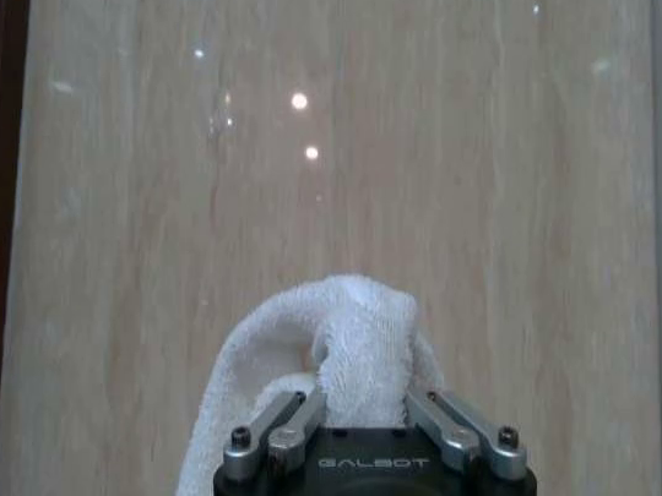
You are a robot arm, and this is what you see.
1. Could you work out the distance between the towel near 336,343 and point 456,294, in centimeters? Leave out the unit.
16.1
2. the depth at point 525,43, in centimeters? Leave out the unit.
33.1
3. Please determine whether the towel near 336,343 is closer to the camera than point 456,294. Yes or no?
Yes.
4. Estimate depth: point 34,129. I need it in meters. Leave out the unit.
0.320
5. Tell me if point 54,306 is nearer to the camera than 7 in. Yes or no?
No.
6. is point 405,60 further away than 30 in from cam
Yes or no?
No.
